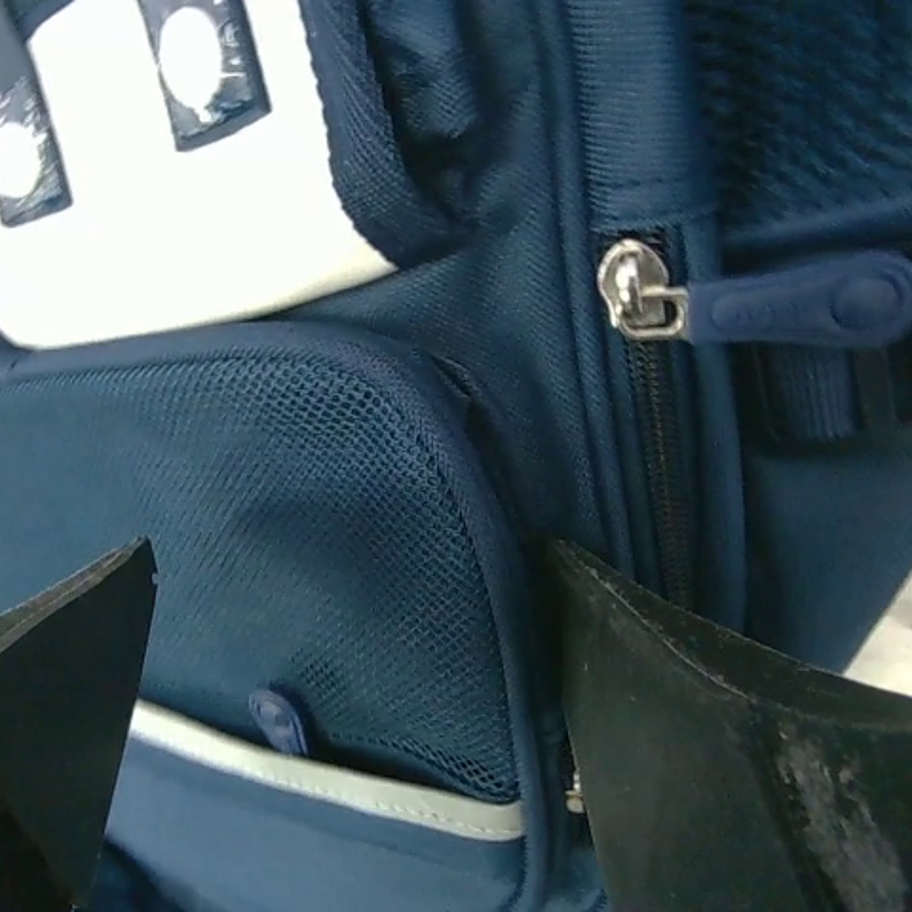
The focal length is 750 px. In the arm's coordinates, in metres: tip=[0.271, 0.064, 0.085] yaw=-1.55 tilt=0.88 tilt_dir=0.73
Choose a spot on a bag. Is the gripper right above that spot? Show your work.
Bag: pixel (755, 417)
Spot straight below the gripper: (345, 559)
Offset right in the image ≈ 0.069 m
Offset up in the image ≈ 0.034 m
Image right, in the arm's axes = (cos(yaw), sin(yaw)) = (cos(-1.55), sin(-1.55)) = (0.021, -1.000)
Image up, in the arm's axes = (-sin(yaw), cos(yaw)) = (1.000, 0.021)
Move = offset right · image right + offset up · image up = 0.069 · (0.021, -1.000) + 0.034 · (1.000, 0.021) = (0.035, -0.068) m
New position = tip + move = (0.271, 0.064) + (0.035, -0.068) = (0.306, -0.004) m
Length of the move = √(0.035² + (-0.068)²) = 0.076 m
Lined up (within 0.02 m)? 0.076 ≥ 0.02, so no
